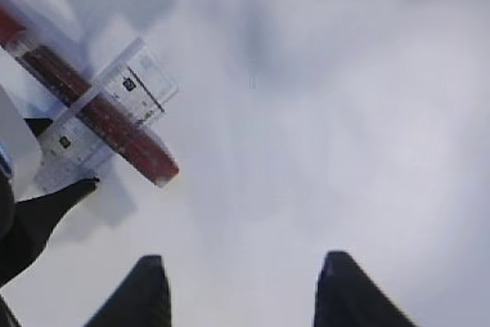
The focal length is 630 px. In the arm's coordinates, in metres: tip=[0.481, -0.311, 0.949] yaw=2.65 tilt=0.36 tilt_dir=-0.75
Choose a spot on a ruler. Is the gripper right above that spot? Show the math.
Ruler: at (140, 90)
Where the gripper would land: (358, 84)
Gap right in the image ≈ -0.094 m
Gap up in the image ≈ -0.008 m
Image right, in the arm's axes = (cos(yaw), sin(yaw)) = (cos(2.65), sin(2.65)) = (-0.882, 0.472)
Image up, in the arm's axes = (-sin(yaw), cos(yaw)) = (-0.472, -0.882)
Move = gap right × image right + gap up × image up = -0.094 × (-0.882, 0.472) + (-0.008) × (-0.472, -0.882) = (0.087, -0.037) m
New position = tip + move = (0.481, -0.311) + (0.087, -0.037) = (0.568, -0.348) m
Length of the move = √(0.087² + (-0.037)²) = 0.095 m
Lined up (within 0.02 m)? 0.095 ≥ 0.02, so no
